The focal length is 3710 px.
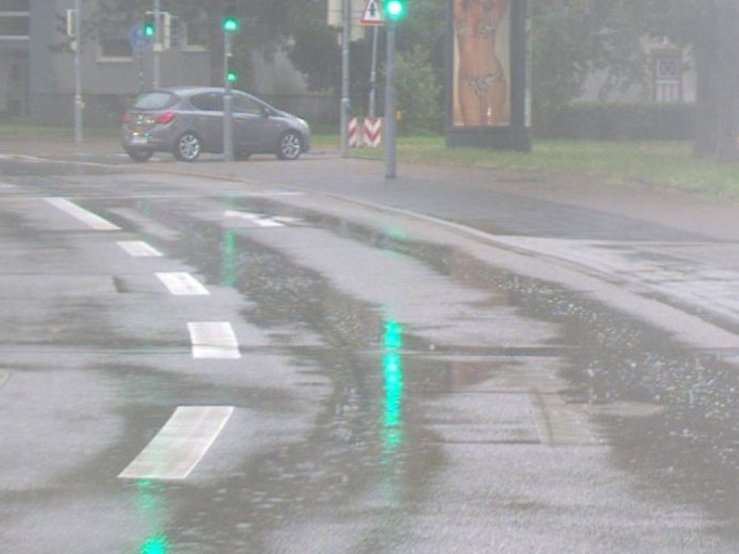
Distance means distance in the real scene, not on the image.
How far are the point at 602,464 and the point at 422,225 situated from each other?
40628 millimetres

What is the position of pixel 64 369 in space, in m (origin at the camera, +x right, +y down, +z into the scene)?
(-1.52, 0.46, 18.56)

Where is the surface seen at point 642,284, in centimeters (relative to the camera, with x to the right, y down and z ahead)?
(195, 5, 2654)

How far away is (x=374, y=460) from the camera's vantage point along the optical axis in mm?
55299

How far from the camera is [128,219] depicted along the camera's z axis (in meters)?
38.1

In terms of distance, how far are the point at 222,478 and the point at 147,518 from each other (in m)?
1.45

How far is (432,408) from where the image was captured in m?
55.1

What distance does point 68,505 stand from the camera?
42.3ft

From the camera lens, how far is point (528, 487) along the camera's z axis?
44.3ft

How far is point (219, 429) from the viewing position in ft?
50.9

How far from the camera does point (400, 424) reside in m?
55.2

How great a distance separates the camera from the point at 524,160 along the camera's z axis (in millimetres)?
56180

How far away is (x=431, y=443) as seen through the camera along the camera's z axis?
55.1 metres

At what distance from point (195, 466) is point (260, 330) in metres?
7.20

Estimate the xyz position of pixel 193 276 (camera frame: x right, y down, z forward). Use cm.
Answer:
(-129, -1, 2730)

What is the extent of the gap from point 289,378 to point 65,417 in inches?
90.0

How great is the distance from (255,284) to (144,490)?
41.9ft
